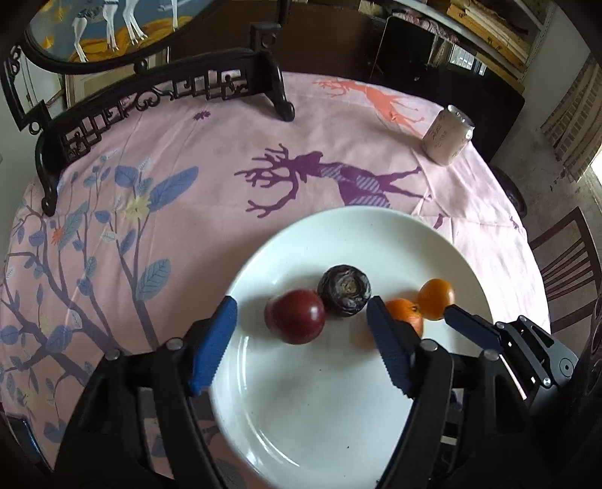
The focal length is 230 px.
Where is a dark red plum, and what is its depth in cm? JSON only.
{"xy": [295, 317], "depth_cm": 13.4}
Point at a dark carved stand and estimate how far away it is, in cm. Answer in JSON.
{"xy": [194, 69], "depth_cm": 22.0}
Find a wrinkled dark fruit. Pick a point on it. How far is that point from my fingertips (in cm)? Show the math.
Where the fingertips would meet: pixel (300, 299), depth: about 13.1 cm
Wrinkled dark fruit: pixel (344, 290), depth: about 16.2 cm
Ahead = object depth - fingertip depth = 16.2 - 13.1 = 3.1 cm
Right of the fingertips: about 3.2 cm
Down from the fingertips: about 0.3 cm
Straight-line distance = sqrt(ahead^2 + right^2 + down^2) = sqrt(3.1^2 + 3.2^2 + 0.3^2) = 4.5 cm
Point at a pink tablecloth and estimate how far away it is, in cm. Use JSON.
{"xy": [187, 187], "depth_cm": 21.1}
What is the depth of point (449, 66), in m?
1.373
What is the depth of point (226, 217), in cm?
20.2
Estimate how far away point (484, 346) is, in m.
0.113
